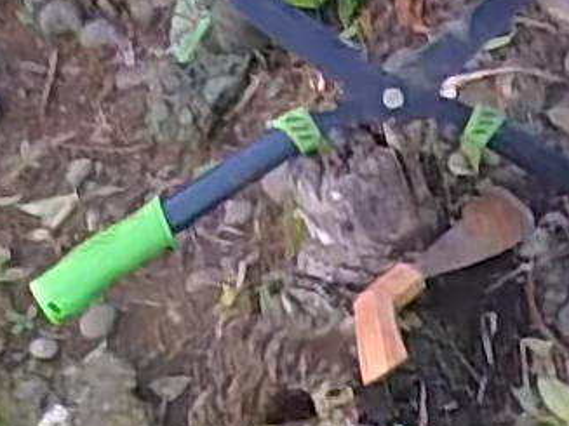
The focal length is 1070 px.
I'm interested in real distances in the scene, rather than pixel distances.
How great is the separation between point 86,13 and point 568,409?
905 mm

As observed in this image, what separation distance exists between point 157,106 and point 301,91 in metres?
0.20

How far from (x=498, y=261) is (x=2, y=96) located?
2.650 ft

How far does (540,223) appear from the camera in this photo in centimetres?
103.1

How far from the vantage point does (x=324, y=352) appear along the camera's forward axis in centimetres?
88.1

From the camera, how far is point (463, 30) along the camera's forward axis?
907 mm

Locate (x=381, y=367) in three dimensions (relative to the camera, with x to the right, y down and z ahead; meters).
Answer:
(0.076, 0.121, 0.824)

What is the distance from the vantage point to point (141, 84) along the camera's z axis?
1.50 meters

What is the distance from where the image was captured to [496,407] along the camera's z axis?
3.273 ft

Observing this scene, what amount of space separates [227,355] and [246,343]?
0.072ft

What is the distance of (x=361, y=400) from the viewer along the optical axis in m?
0.86

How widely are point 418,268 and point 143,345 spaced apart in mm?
475

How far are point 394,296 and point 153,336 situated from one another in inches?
18.70

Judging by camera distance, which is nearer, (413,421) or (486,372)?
(413,421)

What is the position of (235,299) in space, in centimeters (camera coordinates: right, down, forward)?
(-5.6, 10.3, 127.1)

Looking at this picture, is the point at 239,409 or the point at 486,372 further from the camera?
the point at 486,372

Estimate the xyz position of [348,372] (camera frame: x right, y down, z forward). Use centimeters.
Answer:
(5.3, 13.2, 87.7)

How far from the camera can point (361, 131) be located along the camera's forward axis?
2.972 feet

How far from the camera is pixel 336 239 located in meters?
0.93

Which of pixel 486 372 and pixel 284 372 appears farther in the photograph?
pixel 486 372

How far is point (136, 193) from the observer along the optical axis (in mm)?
1421
